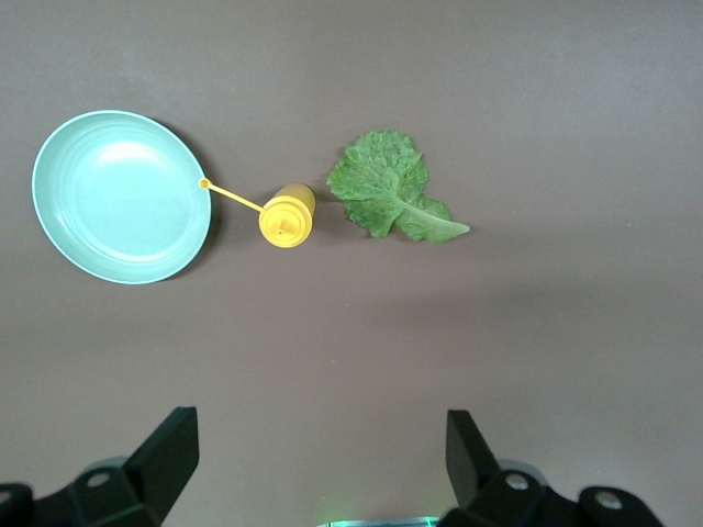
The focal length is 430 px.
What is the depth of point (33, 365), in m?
0.56
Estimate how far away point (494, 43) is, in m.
0.48
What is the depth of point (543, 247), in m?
0.55
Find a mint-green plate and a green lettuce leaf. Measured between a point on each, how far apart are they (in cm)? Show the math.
Mint-green plate: pixel (121, 203), depth ≈ 50.5 cm
Green lettuce leaf: pixel (379, 178), depth ≈ 49.8 cm
Difference in the image plane ≈ 30.9 cm
Depth difference = 50.5 - 49.8 = 0.7 cm
Distance = sqrt(difference in the image plane^2 + depth difference^2) = sqrt(30.9^2 + 0.7^2) = 30.9 cm
